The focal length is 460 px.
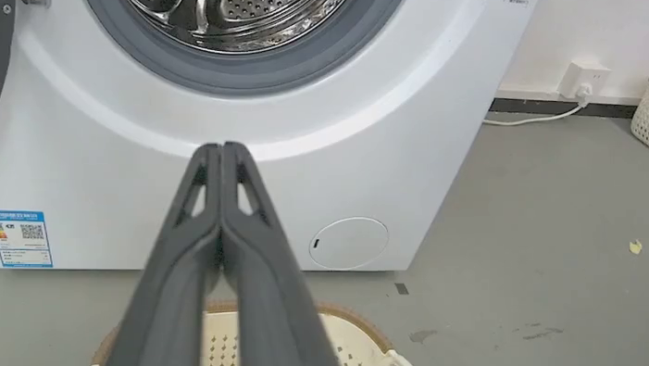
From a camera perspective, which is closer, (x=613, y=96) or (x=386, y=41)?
(x=386, y=41)

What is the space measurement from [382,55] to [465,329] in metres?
0.438

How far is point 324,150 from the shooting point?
21.46 inches

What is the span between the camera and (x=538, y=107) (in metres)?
1.306

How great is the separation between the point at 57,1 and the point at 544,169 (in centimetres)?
105.8

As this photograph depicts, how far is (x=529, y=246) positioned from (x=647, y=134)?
0.651 meters

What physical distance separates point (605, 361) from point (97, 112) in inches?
30.60

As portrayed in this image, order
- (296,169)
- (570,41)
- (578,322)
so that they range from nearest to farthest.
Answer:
1. (296,169)
2. (578,322)
3. (570,41)

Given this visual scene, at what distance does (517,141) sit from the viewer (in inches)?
47.26

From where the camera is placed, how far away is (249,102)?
1.636ft

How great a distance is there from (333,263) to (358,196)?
13.4cm

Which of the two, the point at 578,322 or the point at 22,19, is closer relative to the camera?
the point at 22,19

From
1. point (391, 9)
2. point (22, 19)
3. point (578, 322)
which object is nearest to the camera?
point (22, 19)

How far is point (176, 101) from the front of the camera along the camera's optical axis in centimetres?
47.6

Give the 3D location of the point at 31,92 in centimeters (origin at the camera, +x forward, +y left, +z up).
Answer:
(40.6, 29.6, 8.9)

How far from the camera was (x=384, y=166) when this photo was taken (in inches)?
23.06

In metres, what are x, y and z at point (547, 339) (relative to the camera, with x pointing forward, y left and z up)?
(0.752, -0.317, -0.226)

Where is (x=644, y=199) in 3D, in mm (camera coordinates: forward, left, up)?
(1103, -675, -32)

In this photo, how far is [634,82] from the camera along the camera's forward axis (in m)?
1.324

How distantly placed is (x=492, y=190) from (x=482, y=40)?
57.2 cm

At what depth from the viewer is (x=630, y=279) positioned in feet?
2.942

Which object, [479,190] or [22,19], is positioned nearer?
[22,19]

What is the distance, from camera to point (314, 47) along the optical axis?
48.8cm
